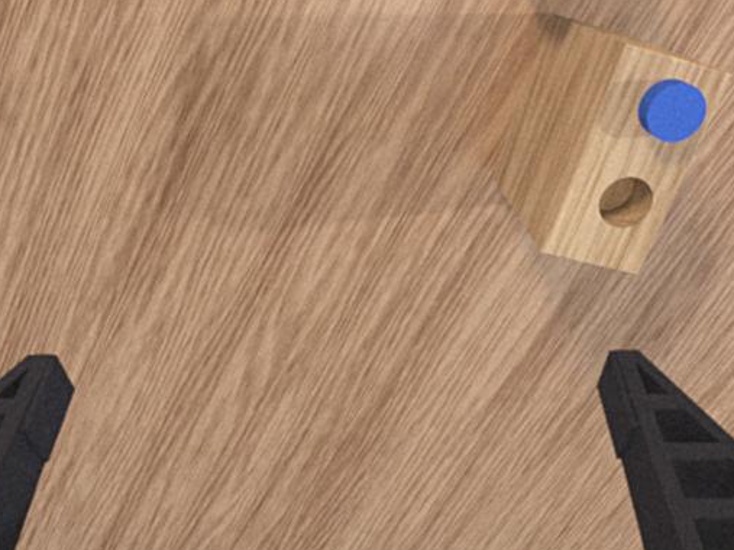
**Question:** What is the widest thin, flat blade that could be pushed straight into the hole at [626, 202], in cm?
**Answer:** 1.7 centimetres.

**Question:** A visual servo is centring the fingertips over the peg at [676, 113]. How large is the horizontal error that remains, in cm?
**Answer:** 10.4 centimetres.

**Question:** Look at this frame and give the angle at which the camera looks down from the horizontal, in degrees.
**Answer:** 62 degrees.

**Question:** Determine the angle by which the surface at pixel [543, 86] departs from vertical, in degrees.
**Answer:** 0 degrees.

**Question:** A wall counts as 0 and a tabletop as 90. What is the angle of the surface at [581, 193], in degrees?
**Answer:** 90 degrees.

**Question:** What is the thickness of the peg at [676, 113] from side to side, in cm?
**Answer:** 1.7 centimetres.

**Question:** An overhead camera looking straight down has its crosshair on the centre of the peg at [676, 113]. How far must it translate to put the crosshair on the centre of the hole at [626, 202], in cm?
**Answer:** 3.1 centimetres.

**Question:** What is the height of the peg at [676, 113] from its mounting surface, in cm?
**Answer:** 0.7 centimetres.

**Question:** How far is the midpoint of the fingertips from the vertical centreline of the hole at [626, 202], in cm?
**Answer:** 9.1 centimetres.

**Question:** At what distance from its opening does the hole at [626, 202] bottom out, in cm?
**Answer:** 1.5 centimetres.

